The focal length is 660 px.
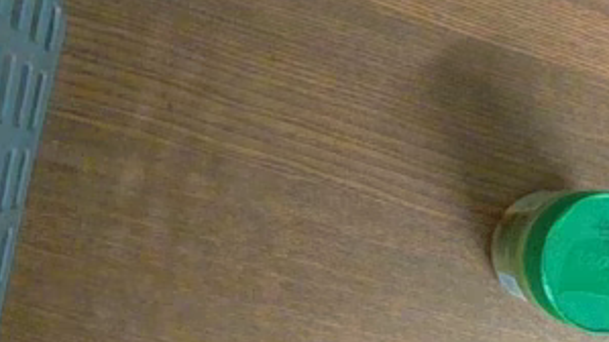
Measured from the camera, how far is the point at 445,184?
0.371 m

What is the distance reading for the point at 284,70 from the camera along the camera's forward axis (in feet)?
1.223

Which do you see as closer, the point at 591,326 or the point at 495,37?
the point at 591,326

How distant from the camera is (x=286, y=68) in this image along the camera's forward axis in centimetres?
37.3

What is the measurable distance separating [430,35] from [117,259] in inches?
8.30

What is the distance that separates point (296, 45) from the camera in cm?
37.3

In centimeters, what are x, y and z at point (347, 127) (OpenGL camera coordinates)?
(2.5, 2.4, -37.2)

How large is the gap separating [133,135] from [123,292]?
84mm

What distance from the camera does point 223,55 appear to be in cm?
37.3

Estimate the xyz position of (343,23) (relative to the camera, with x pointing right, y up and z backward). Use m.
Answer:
(0.023, 0.082, -0.374)

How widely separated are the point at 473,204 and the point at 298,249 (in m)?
0.102

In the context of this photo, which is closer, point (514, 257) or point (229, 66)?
point (514, 257)

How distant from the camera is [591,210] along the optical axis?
0.913 ft

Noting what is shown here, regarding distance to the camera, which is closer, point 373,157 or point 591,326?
point 591,326

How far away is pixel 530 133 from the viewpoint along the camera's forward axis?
372 millimetres

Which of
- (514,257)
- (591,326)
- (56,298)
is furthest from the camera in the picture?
(56,298)

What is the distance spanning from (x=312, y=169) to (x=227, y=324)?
0.318 feet

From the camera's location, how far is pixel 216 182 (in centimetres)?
37.0

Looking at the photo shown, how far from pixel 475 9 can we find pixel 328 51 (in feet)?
0.288

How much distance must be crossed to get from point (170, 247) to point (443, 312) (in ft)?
0.509

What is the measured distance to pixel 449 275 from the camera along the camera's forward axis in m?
0.369

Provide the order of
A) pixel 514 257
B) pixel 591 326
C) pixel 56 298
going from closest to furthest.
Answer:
pixel 591 326
pixel 514 257
pixel 56 298

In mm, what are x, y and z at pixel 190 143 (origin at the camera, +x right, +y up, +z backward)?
(-60, 14, -371)
